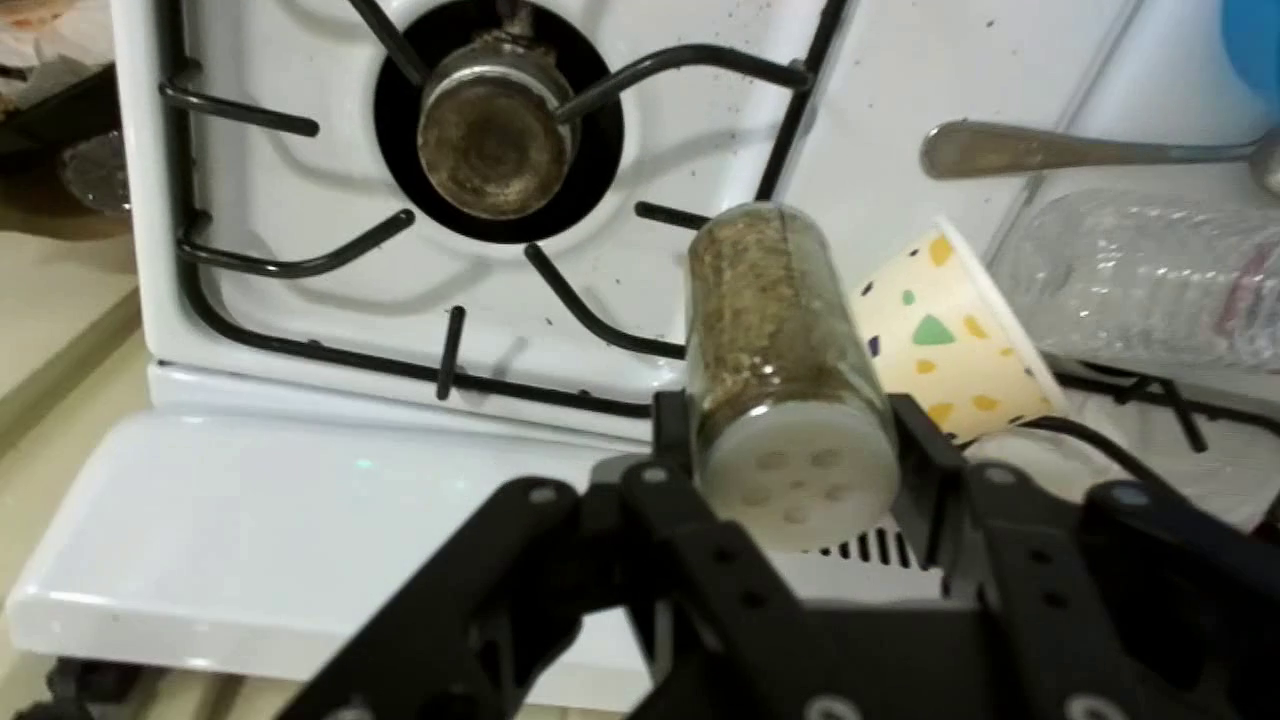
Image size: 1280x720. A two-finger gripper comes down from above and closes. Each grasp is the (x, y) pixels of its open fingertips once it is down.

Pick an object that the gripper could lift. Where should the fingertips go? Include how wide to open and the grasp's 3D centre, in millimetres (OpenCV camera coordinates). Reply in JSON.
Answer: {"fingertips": [[430, 324], [492, 336]], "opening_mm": 28, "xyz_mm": [-84, -15, 336]}

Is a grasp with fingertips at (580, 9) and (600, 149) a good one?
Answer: Yes

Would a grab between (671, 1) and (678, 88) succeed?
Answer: Yes

